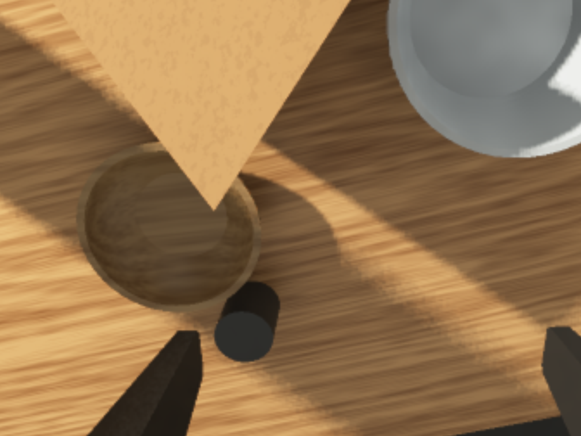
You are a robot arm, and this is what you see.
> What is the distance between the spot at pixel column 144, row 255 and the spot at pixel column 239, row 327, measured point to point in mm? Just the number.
62
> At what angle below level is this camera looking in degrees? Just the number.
66
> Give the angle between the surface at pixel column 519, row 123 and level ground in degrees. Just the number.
78
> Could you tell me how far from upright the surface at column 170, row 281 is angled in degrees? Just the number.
44
